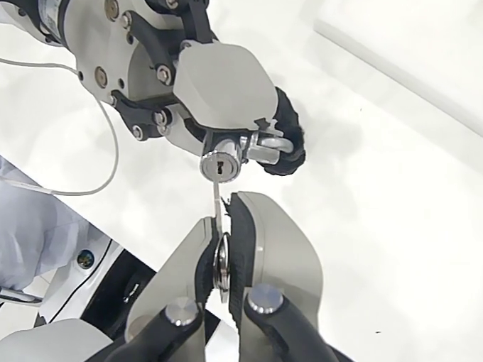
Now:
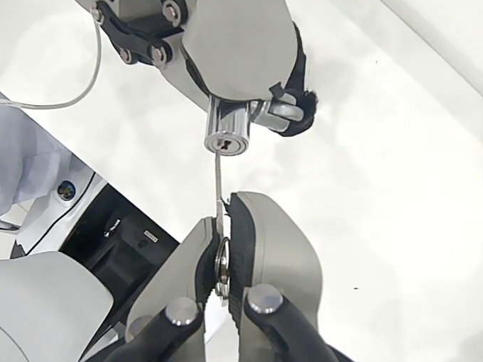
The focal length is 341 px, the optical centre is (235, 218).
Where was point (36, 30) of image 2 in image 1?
[53, 115]
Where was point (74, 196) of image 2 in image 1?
[93, 264]
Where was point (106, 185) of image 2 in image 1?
[122, 251]
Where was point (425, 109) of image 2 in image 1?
[415, 146]
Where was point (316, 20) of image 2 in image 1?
[300, 80]
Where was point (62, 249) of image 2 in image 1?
[83, 317]
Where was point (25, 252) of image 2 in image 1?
[46, 322]
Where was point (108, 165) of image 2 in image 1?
[121, 229]
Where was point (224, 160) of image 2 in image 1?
hidden
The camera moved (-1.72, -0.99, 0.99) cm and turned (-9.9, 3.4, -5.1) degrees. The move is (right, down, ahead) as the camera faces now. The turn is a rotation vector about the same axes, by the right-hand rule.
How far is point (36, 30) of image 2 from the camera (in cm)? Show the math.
In image 1: (53, 115)
Lens distortion: too large to triangulate
Depth ≈ 44.2 cm
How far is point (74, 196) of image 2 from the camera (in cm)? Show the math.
In image 1: (93, 264)
Lens distortion: small
Corrected for the turn = (93, 264) rotated by (9.9, -3.4, 5.1) degrees = (68, 191)
Disparity in x = 68 - 74 = -6 px, too small to triangulate
Depth ≈ 79.5 cm
